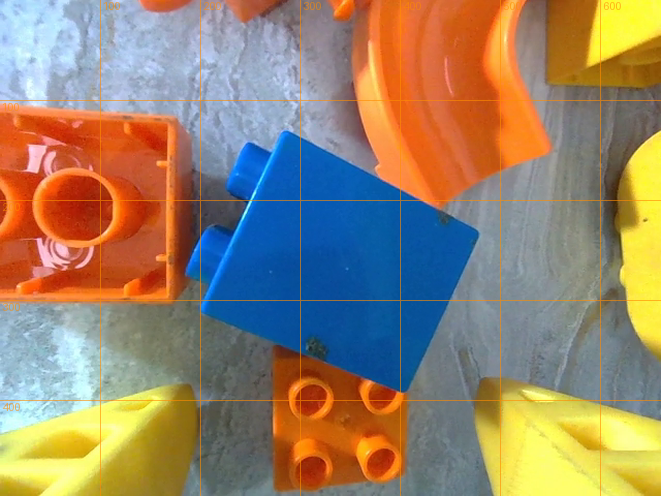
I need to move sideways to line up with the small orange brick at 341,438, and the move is 0.001 m right.
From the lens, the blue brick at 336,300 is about 0.066 m away.
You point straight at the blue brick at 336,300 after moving 0.000 m left and 0.036 m up.
